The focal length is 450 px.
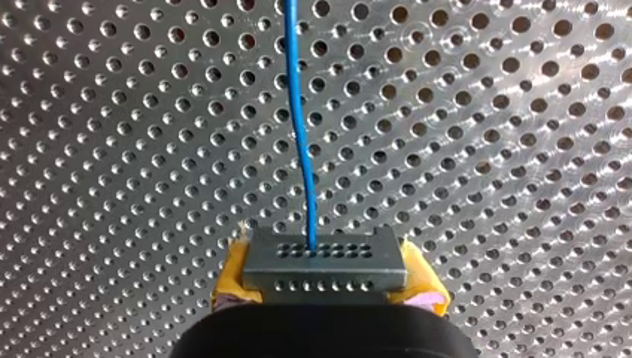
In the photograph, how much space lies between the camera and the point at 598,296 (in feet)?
0.98

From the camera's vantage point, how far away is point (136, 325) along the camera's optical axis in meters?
0.37

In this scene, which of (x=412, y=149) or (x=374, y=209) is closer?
(x=412, y=149)

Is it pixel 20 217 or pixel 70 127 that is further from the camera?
pixel 20 217

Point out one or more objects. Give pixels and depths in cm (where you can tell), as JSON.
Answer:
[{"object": "grey connector", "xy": [325, 261], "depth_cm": 11.3}, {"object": "blue cable", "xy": [298, 118]}]

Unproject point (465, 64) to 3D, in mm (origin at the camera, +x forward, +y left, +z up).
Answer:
(239, -79, 67)

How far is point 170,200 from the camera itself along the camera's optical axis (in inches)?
12.03

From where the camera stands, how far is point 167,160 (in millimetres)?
290

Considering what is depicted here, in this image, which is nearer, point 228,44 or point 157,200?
point 228,44

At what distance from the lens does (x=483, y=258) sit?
11.63 inches

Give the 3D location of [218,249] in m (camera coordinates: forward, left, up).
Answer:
(0.322, 0.071, -0.042)

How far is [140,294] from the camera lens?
354 mm

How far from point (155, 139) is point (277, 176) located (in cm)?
8.0

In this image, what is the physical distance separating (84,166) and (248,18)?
6.05 inches

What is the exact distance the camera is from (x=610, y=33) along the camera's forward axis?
0.728 ft

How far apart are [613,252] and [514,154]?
9.6 centimetres

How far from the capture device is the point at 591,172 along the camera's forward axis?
0.843ft

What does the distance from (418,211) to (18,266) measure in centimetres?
31.5
